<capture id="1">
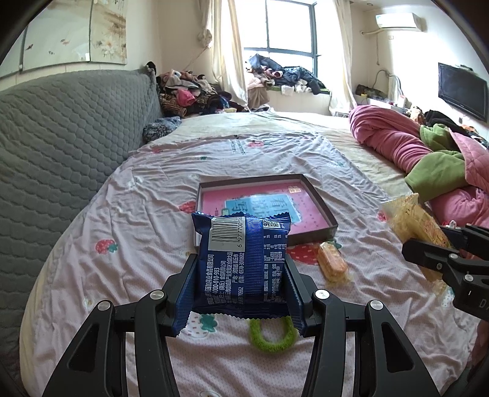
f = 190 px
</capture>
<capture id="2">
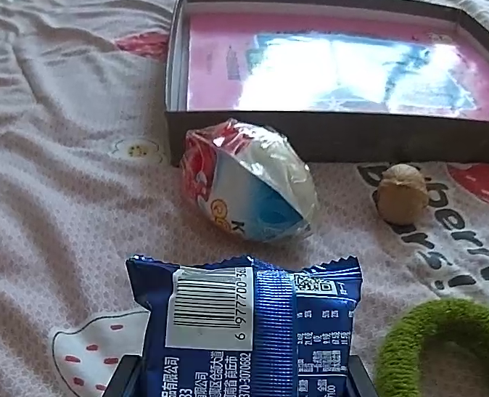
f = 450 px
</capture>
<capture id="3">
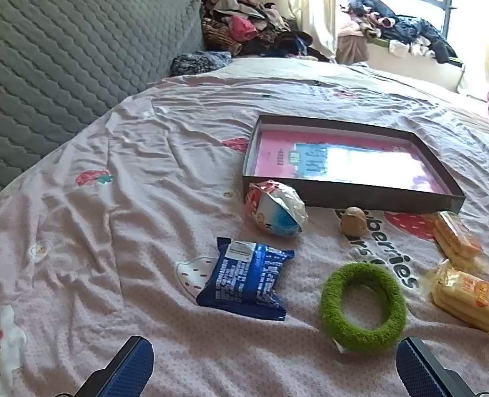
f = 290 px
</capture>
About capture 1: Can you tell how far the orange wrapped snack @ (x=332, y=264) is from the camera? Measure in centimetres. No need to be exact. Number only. 29
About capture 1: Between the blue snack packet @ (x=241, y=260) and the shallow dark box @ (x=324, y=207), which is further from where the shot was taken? shallow dark box
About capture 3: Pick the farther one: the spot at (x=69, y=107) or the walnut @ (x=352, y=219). spot at (x=69, y=107)
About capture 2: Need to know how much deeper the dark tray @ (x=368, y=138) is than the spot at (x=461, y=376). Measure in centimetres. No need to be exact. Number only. 11
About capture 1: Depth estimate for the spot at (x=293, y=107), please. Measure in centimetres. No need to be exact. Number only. 254
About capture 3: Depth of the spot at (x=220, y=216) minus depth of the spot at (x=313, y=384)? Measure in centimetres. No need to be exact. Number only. 17
